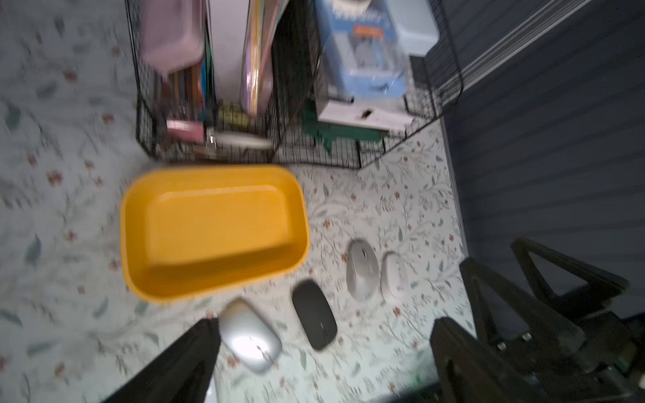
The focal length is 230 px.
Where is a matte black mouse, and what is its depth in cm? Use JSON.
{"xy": [316, 319], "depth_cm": 40.5}
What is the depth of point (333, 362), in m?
0.409
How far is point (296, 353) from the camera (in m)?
0.387
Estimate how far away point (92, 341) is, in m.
0.294
